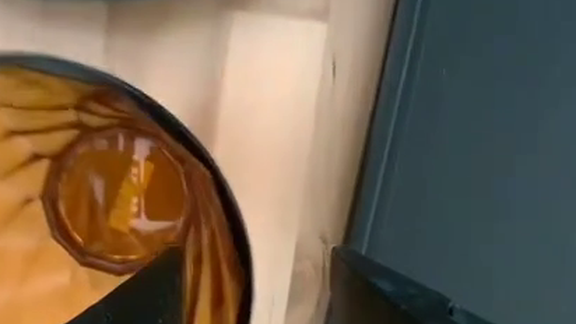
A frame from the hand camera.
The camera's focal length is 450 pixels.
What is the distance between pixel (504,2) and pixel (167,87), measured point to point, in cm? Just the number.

14.3

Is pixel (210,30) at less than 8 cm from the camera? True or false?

False.

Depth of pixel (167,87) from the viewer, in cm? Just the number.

18.4

